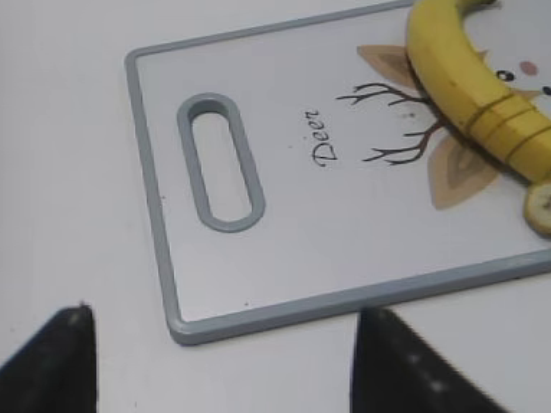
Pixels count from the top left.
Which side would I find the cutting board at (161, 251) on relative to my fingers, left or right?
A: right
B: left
B
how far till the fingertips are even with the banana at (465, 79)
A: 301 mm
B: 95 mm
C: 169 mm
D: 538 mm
A
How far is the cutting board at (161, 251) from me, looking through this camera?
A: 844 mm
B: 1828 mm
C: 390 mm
C
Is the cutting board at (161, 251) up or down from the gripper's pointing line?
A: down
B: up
A
